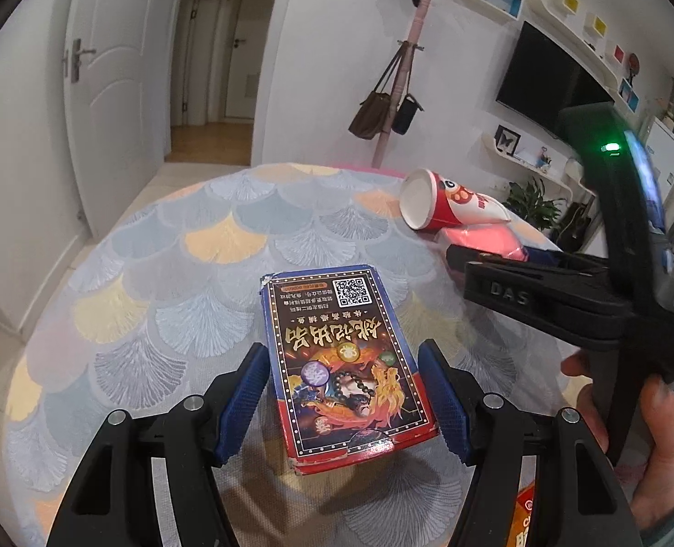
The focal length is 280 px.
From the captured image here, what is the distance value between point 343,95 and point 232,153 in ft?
3.58

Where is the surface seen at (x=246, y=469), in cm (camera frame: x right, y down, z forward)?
(-4.0, 8.4, 9.5)

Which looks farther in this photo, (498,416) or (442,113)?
(442,113)

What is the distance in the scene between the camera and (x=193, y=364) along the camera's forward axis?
0.409 feet

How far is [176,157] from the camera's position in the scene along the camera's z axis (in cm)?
186.1

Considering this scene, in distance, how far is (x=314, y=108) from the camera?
1406 mm

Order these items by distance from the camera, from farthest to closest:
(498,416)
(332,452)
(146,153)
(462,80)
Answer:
(146,153) > (462,80) > (332,452) > (498,416)

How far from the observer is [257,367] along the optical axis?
9.9 centimetres

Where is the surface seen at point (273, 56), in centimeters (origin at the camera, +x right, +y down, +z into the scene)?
(-35.8, -118.1, 117.7)

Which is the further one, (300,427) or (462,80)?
(462,80)

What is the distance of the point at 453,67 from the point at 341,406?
177.9 cm

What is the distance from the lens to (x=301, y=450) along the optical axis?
0.08 metres

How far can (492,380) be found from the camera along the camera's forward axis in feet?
0.48

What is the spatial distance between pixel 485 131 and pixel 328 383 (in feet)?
6.28

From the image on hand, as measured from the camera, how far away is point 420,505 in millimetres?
93

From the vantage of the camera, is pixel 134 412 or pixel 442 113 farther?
pixel 442 113

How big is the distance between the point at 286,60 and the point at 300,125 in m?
0.42

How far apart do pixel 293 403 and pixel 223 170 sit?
78.90 inches

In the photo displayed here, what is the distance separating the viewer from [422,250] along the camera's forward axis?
0.22 metres

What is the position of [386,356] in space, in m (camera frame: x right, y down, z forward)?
(0.020, 0.034, 0.111)

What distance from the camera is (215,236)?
7.46 inches

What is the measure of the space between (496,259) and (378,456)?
112 millimetres

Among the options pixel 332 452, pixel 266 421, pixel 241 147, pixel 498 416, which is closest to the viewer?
pixel 498 416
